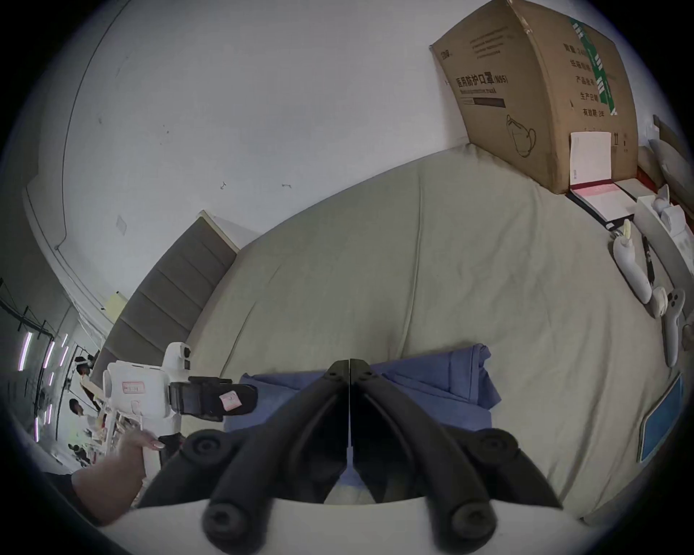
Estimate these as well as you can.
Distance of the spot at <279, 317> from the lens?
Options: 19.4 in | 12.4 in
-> 19.4 in
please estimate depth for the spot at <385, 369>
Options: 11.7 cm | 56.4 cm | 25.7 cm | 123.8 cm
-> 25.7 cm
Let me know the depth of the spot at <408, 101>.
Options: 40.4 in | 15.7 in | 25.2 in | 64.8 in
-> 25.2 in
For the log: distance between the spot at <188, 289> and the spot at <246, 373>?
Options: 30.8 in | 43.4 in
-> 30.8 in
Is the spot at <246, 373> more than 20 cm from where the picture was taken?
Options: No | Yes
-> Yes
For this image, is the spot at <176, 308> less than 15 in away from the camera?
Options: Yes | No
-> No
